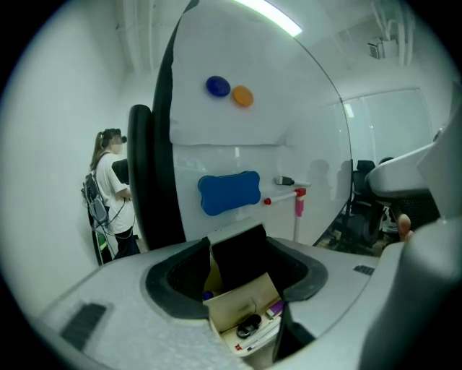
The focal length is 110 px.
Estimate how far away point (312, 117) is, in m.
0.219
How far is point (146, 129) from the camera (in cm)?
7.5
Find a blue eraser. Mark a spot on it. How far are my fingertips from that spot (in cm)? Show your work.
Where the fingertips would meet: at (241, 235), depth: about 11.0 cm
Blue eraser: at (224, 193), depth: about 11.3 cm
Forward = object depth - fingertip depth = 11.3 - 11.0 = 0.3 cm
Right of the fingertips: about -1.9 cm
Down from the fingertips: about -4.5 cm
Total distance = sqrt(forward^2 + right^2 + down^2) = sqrt(0.3^2 + (-1.9)^2 + (-4.5)^2) = 4.9 cm
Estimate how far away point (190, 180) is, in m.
0.104
